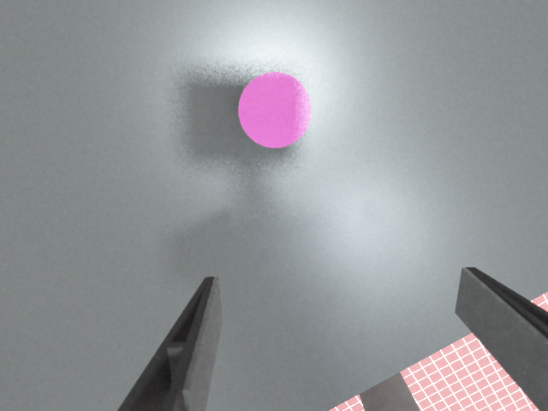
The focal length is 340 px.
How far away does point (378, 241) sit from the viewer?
0.219 m

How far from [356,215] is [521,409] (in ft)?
4.803

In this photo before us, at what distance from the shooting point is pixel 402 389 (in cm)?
59.2

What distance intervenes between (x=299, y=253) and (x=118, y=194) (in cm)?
11.6

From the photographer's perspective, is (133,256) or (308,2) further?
(133,256)

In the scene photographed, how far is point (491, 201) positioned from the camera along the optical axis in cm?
21.5

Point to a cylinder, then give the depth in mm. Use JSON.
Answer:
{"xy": [275, 110], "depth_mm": 160}

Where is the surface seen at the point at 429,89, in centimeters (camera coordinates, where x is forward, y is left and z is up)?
(19.4, -8.8, 6.6)

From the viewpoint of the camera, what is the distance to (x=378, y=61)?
0.619 feet

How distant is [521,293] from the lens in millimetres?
234

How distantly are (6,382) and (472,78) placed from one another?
0.360m

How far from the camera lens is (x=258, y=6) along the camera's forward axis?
0.179 meters

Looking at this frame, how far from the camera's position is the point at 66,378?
239 millimetres

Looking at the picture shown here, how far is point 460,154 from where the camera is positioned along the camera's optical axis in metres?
0.205

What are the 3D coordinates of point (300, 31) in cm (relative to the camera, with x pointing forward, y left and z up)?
(18.3, -1.4, 9.3)

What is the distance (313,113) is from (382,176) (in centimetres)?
5.7

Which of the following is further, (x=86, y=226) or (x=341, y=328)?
(x=341, y=328)

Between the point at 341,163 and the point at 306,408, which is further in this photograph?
the point at 306,408
